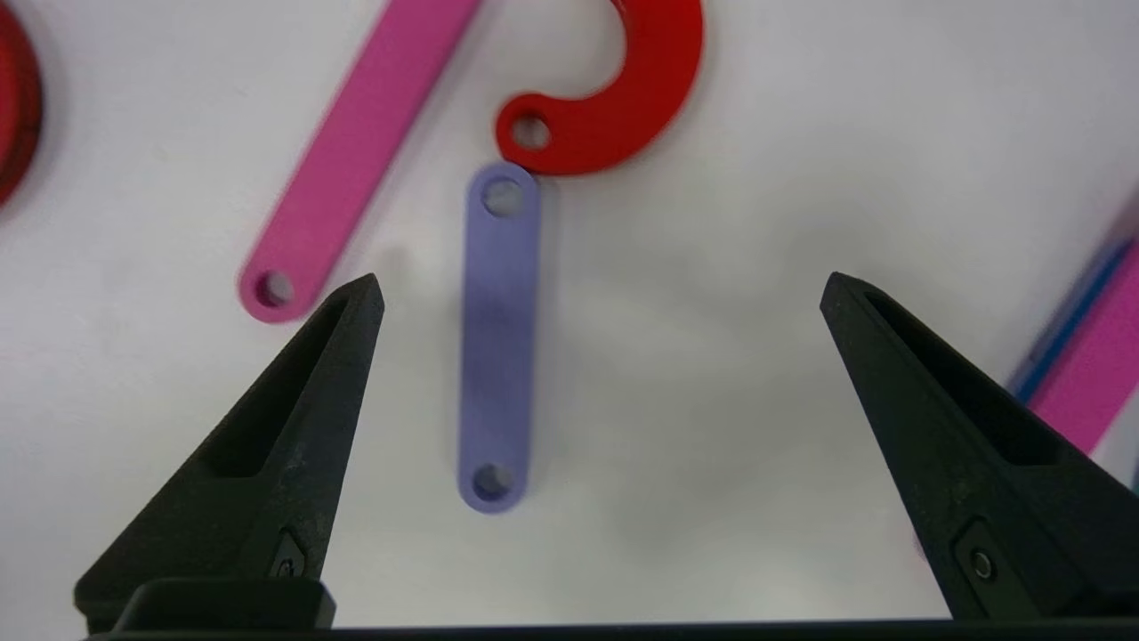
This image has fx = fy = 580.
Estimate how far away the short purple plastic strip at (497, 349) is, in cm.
14.7
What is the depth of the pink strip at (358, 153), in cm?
14.1
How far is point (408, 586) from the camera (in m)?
0.15
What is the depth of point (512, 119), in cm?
14.0
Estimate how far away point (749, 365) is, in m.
0.15
